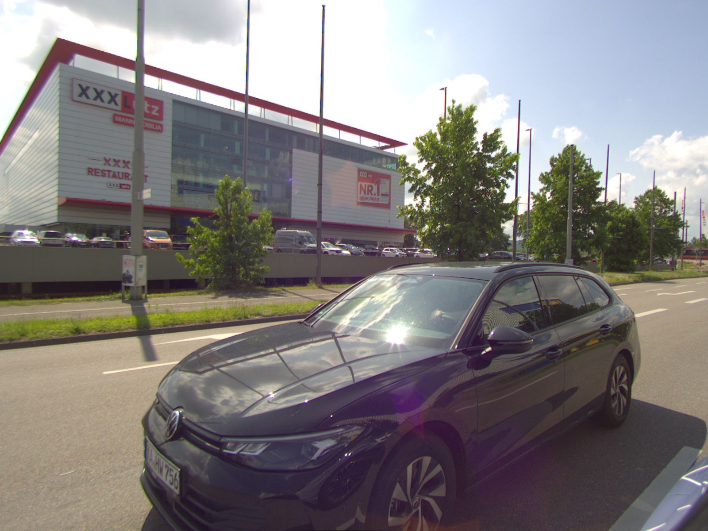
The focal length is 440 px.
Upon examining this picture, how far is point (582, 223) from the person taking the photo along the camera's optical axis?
36.3 m

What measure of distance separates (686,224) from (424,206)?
44.2m

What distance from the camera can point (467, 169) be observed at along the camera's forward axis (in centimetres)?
2447

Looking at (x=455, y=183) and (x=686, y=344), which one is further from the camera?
(x=455, y=183)

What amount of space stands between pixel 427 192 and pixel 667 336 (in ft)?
61.6

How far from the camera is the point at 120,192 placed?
65.6 metres

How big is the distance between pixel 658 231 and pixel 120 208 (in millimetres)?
71088

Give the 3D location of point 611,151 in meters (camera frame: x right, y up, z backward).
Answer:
(23.15, 9.84, -39.99)

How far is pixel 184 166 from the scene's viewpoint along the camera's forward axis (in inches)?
2849

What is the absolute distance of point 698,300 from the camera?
1592 cm

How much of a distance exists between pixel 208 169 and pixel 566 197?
2308 inches

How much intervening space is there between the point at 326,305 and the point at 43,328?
7097mm

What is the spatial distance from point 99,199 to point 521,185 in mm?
59659

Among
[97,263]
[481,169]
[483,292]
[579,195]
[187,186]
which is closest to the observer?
[483,292]

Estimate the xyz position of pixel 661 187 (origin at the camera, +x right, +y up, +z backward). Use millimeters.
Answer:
(37159, 9121, -54016)

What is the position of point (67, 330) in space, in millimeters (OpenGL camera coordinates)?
(-5354, -1174, -8094)

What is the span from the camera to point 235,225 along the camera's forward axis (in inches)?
658

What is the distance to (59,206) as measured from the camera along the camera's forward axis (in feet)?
198

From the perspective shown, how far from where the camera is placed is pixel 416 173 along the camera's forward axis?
26.7m

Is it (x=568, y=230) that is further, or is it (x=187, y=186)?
(x=187, y=186)

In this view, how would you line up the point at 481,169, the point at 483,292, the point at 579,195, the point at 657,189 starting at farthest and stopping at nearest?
the point at 657,189 > the point at 579,195 > the point at 481,169 > the point at 483,292

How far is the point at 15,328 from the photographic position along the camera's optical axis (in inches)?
301

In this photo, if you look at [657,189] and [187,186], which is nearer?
[657,189]
